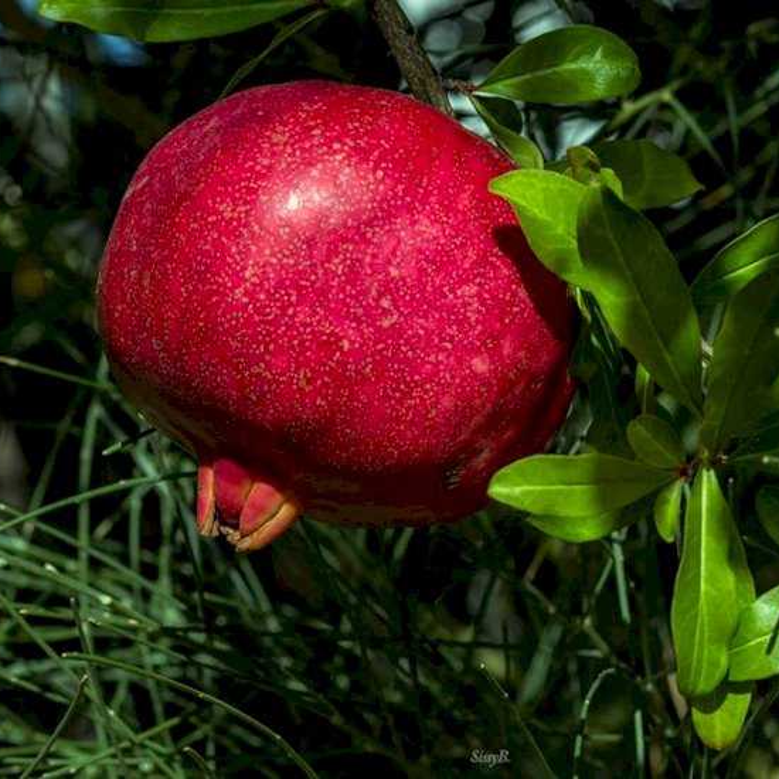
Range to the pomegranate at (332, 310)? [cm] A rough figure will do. 39cm, roughly.
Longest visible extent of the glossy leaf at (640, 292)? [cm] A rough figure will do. 4cm or so.
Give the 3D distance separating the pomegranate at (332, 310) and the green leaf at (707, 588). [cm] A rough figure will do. Approximately 8cm.
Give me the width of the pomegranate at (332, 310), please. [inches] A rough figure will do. Around 3in across.
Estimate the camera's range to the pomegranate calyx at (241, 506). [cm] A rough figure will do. The camera is 43cm from the pomegranate calyx at (241, 506).
